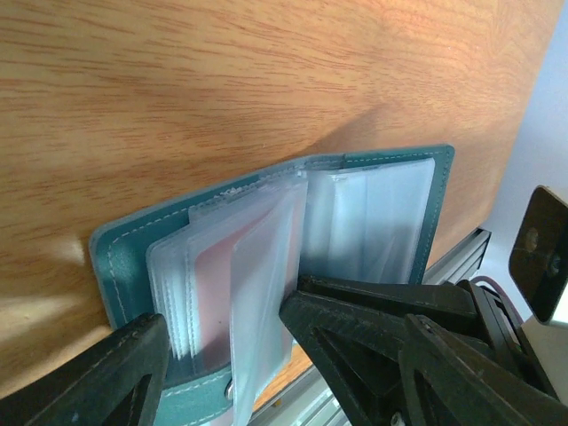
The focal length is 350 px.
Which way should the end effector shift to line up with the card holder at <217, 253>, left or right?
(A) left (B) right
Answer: A
